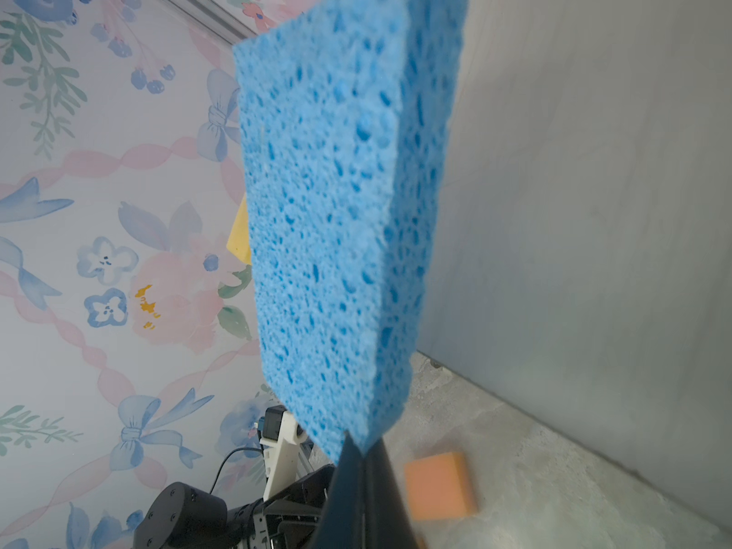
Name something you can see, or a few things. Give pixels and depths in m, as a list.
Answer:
- blue sponge [342,213]: 0.067 m

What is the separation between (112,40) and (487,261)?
0.63 meters

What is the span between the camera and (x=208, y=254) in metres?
0.57

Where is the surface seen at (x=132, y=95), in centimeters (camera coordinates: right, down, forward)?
(-36.1, -26.0, 47.4)

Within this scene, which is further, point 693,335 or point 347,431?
point 347,431

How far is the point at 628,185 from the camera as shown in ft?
0.26

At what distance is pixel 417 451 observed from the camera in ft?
1.68

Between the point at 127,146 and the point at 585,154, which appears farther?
the point at 127,146

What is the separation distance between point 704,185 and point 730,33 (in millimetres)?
34

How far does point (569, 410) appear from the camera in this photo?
0.08 metres

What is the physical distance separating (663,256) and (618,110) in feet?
0.14

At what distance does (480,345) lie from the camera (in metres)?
0.10

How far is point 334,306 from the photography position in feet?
0.26

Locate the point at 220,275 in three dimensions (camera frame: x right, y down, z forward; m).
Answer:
(-0.280, 0.001, 0.593)

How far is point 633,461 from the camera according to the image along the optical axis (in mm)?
66

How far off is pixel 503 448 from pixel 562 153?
425 millimetres

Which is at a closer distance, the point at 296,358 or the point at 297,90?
the point at 297,90

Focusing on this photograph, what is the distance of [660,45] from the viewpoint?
8.1cm
